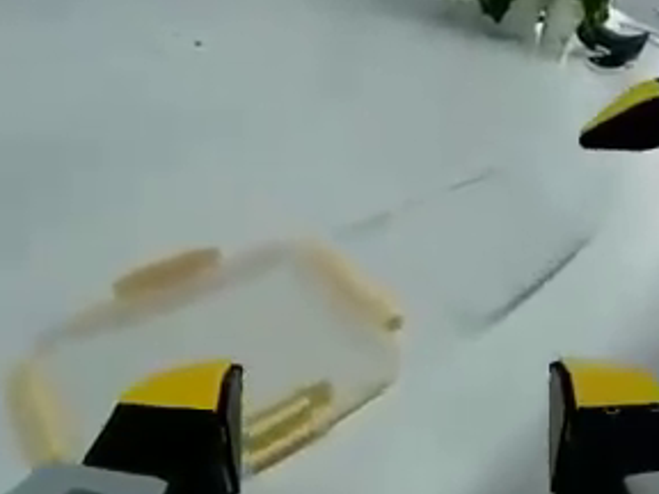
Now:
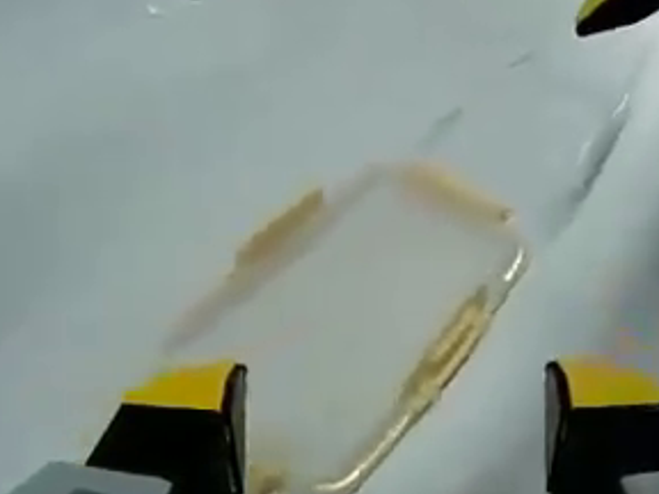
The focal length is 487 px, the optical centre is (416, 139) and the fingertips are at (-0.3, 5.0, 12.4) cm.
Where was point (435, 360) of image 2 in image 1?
[252, 436]
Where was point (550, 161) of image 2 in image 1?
[475, 280]
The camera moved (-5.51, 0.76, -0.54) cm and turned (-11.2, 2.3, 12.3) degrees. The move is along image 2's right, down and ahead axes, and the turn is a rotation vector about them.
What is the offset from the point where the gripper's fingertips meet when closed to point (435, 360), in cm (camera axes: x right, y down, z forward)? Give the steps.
Match in image 1: (252, 436)
Lens distortion: too large to triangulate
Depth by eye ≈ 17.8 cm
Right of the camera ≈ 0.8 cm
Down from the camera ≈ 8.7 cm
From the fingertips = (right, down, depth) - fingertips = (0.8, 8.7, 17.8) - (-0.3, 5.0, 12.4) = (1.1, 3.7, 5.4) cm
Would closing now pinch that exact spot? no
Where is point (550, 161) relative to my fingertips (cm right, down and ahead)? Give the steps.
Match in image 1: (475, 280)
Lens distortion: small
Corrected for the turn = (475, 280) rotated by (11.2, -2.3, -12.3) degrees = (471, 168)
Disparity in x = 471 - 550 = -79 px
Pixels from centre = 471 - 416 = 55 px
Depth = (focal length * move right - pixels from centre * move ahead) / disparity = (487 * (-5.51) - 55 * (-0.54)) / (-79) = (-2683.37 - (-29.7)) / (-79) = -2653.67 / (-79) = 33.6 cm
Right of the camera ≈ 9.5 cm
Down from the camera ≈ 1.5 cm
From the fingertips = (right, down, depth) - fingertips = (9.5, 1.5, 33.6) - (-0.3, 5.0, 12.4) = (9.8, -3.5, 21.2) cm
Would closing now pinch that exact spot? no
